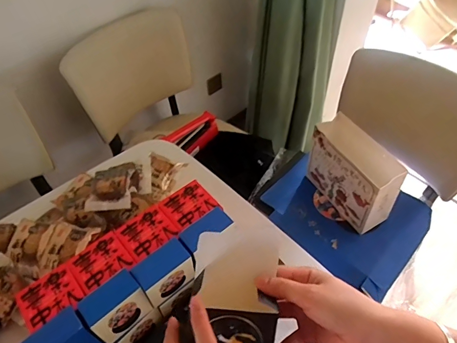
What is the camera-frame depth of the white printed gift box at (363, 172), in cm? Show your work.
Edges: (312, 135), (392, 208)
Real size across the view: about 31.5 cm
Apparent size = sqrt((392 - 312)^2 + (208 - 135)^2) = 108 px
Focal length: about 370 px
Distance = focal length * real size / apparent size = 370 * 31.5 / 108 = 107.9 cm
